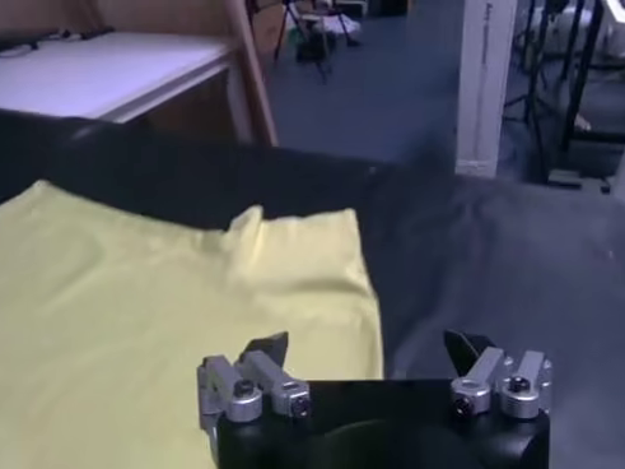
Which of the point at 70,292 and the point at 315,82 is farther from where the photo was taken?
the point at 315,82

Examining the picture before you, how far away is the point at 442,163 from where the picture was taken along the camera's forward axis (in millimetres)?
2122

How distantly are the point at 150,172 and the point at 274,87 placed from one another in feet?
9.414

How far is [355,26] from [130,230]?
13.823 feet

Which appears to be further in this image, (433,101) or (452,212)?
(433,101)

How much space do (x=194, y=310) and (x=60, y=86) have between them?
3.039ft

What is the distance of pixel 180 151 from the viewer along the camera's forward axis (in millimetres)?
663

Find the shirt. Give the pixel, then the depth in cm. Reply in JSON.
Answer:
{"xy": [129, 306], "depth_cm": 41.2}

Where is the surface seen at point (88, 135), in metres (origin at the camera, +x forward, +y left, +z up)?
(0.759, 0.385, 0.170)

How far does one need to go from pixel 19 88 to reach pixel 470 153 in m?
1.143

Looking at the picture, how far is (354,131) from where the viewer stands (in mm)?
2535

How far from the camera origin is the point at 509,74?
2920 millimetres

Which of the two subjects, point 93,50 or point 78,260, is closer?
point 78,260

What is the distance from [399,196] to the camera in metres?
0.491

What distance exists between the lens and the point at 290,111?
9.541ft

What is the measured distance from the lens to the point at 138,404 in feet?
1.067

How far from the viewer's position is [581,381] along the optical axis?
283mm

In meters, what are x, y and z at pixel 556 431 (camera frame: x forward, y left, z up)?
(0.260, -0.162, -0.130)
